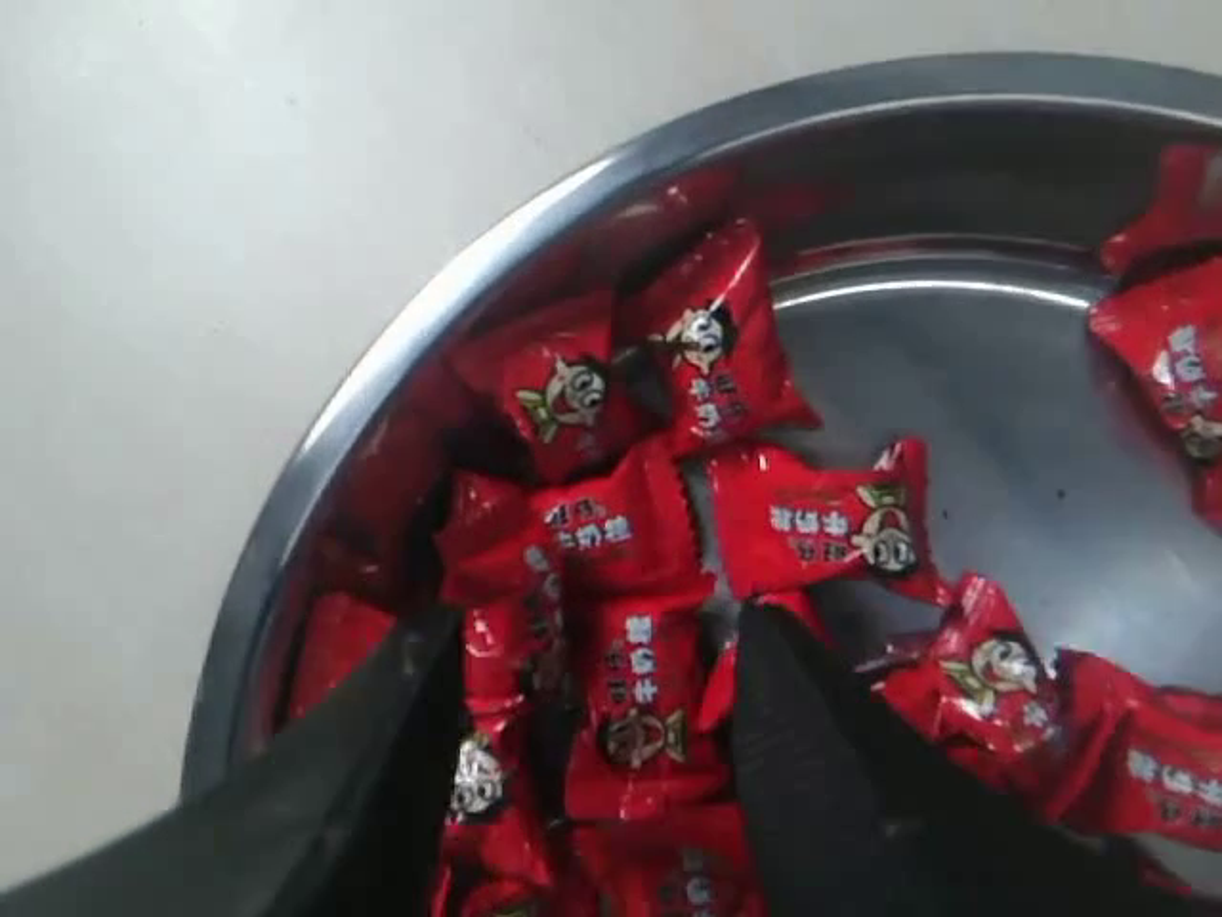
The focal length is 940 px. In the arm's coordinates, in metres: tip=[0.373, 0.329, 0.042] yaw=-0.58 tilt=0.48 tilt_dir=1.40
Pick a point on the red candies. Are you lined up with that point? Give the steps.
Red candies: pixel (642, 698)
Spot straight below the gripper: (643, 626)
Offset right in the picture ≈ 0.000 m
Offset up in the picture ≈ -0.011 m
Picture right, in the arm's axes = (cos(yaw), sin(yaw)) = (cos(-0.58), sin(-0.58)) = (0.836, -0.548)
Picture up, in the arm's axes = (-sin(yaw), cos(yaw)) = (0.548, 0.836)
Move = offset right · picture right + offset up · picture up = 0.000 · (0.836, -0.548) + (-0.011) · (0.548, 0.836) = (-0.006, -0.009) m
Target = tip + move = (0.373, 0.329) + (-0.006, -0.009) = (0.367, 0.320) m
Distance to move = √((-0.006)² + (-0.009)²) = 0.011 m
Lined up (within 0.02 m)? 0.011 < 0.02, so yes
